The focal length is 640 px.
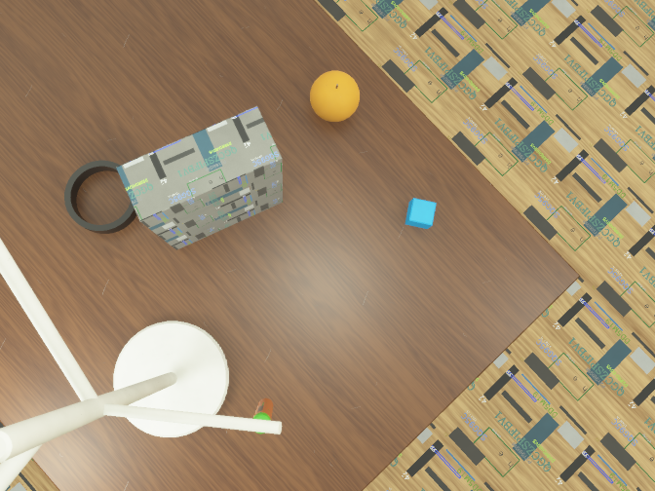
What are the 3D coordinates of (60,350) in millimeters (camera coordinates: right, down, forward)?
(-189, 74, 448)

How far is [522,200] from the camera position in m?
1.673

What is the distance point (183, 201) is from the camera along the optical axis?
0.615m

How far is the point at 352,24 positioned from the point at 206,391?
1.222 metres

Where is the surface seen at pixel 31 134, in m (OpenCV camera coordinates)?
(-0.389, -0.145, 0.829)

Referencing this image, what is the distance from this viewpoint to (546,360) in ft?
5.312

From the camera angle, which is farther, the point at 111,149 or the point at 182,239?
the point at 111,149

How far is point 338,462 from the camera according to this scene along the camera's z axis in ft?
2.618

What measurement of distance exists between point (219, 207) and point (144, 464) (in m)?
0.337

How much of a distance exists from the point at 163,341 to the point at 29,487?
977mm

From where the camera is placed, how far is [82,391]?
0.458 meters

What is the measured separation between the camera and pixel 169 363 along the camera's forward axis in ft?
2.581

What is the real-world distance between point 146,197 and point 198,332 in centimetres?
23.9

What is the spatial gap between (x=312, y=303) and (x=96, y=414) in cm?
40.4

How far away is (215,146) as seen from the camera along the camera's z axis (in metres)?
0.625

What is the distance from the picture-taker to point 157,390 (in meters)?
0.666

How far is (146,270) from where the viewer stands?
0.814 metres

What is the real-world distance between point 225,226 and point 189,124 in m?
0.149

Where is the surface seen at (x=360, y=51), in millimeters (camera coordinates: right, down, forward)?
(44, -266, 875)
